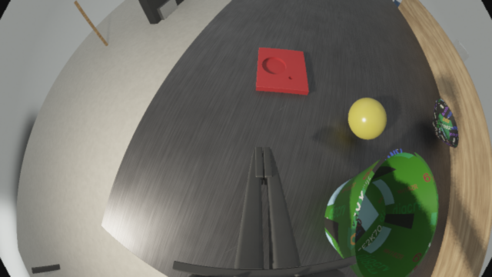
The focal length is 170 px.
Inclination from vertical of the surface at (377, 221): 90°
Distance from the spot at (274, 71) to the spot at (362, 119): 14.6 cm
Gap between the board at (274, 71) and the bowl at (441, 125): 29.0 cm
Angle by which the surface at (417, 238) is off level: 80°
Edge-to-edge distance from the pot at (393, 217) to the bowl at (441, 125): 19.4 cm
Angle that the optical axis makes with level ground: 71°
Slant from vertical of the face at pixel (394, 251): 10°
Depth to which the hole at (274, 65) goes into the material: 0.5 cm
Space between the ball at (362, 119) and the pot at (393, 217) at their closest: 4.3 cm
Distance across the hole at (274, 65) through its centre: 3.8 cm
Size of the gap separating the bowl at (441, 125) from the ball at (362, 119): 18.1 cm
